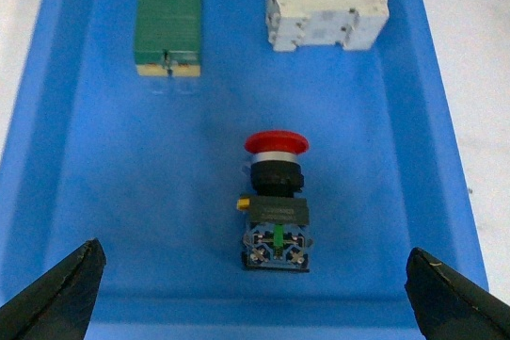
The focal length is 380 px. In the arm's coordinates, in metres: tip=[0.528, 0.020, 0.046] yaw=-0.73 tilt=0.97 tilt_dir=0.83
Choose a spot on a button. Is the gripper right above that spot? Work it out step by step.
Button: pixel (278, 202)
Spot straight below the gripper: (223, 296)
Offset right in the picture: about 0.027 m
Offset up in the picture: about 0.045 m
Picture right, in the arm's axes = (cos(yaw), sin(yaw)) = (cos(-0.73), sin(-0.73)) = (0.745, -0.667)
Picture up, in the arm's axes = (-sin(yaw), cos(yaw)) = (0.667, 0.745)
Move = offset right * picture right + offset up * picture up = 0.027 * (0.745, -0.667) + 0.045 * (0.667, 0.745) = (0.050, 0.016) m
Goal = tip + move = (0.528, 0.020) + (0.050, 0.016) = (0.578, 0.036) m
Length of the move = sqrt(0.050^2 + 0.016^2) = 0.052 m
Lined up (within 0.02 m)? 0.052 >= 0.02, so no
